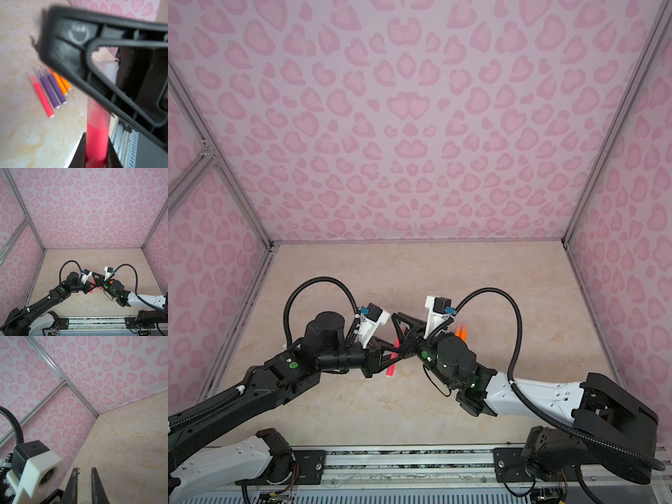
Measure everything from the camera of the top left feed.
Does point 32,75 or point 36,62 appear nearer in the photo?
point 32,75

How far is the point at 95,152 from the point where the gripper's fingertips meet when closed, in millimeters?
36

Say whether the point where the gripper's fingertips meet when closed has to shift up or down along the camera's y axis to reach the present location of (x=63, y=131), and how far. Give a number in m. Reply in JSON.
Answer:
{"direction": "down", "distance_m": 0.069}

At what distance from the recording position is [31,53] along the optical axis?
32.2 cm

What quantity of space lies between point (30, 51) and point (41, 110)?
0.184 metres

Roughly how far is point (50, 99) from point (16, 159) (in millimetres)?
131

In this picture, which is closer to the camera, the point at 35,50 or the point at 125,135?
the point at 35,50

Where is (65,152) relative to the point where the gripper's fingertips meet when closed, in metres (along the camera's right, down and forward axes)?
(-0.056, 0.111, 0.150)

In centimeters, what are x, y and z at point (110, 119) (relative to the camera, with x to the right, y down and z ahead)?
(1.7, 2.2, 5.9)

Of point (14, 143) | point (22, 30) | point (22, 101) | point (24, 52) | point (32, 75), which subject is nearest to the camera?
point (14, 143)

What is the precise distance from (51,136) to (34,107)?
0.264 ft

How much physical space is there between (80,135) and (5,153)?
0.164 meters

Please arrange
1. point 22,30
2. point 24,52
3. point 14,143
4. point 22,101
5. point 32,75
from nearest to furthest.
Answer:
point 14,143 → point 22,101 → point 32,75 → point 24,52 → point 22,30

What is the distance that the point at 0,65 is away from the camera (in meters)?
0.262

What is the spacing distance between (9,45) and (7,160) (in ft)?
0.886

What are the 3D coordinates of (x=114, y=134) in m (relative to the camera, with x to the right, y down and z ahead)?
(0.114, 0.177, 0.342)

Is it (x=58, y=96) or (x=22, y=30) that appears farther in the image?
(x=22, y=30)

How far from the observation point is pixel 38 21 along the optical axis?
0.402m

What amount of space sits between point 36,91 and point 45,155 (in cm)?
14.7

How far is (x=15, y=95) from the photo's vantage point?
0.818ft

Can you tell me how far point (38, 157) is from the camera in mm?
217

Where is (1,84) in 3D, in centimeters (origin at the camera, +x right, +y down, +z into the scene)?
(-19.3, 0.1, 24.5)

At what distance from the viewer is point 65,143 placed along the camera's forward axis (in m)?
0.253

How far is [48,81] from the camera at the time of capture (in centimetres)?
30.7

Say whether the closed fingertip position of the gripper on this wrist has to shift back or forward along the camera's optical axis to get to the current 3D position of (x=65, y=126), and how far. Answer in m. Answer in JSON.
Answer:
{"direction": "forward", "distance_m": 0.179}

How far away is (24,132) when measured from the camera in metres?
0.225

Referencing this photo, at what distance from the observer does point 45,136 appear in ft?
0.788
